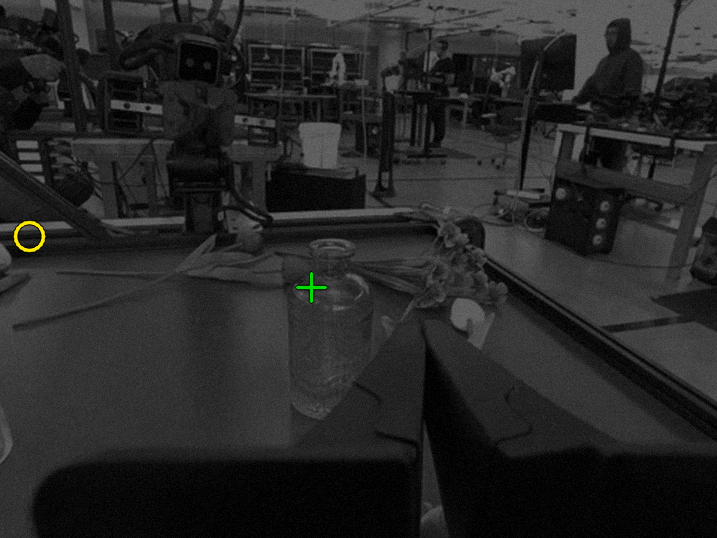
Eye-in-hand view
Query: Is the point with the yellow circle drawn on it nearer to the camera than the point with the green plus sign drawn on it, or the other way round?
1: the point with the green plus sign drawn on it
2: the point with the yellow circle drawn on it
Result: 1
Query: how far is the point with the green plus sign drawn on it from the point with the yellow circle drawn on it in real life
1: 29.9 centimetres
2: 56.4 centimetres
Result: 2
